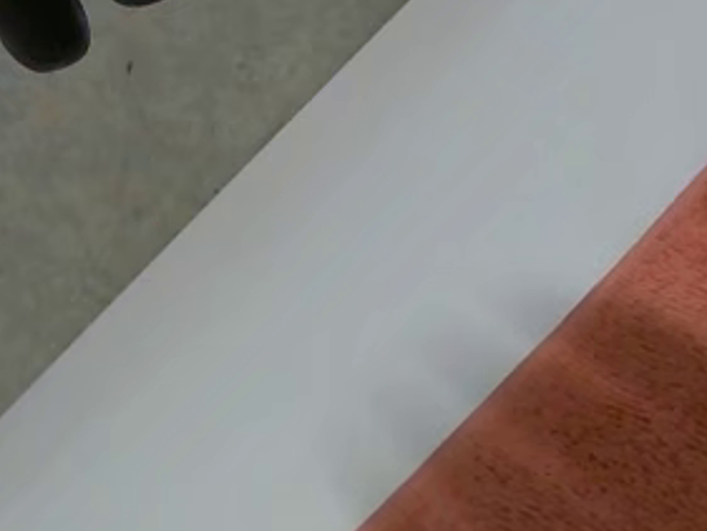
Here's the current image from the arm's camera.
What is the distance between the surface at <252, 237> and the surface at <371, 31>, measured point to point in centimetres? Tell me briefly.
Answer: Looks like 22 cm.
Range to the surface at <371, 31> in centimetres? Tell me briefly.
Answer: About 70 cm from the camera.
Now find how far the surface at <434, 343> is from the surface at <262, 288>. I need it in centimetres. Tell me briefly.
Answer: Roughly 17 cm.
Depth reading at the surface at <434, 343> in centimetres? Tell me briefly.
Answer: 34 cm.
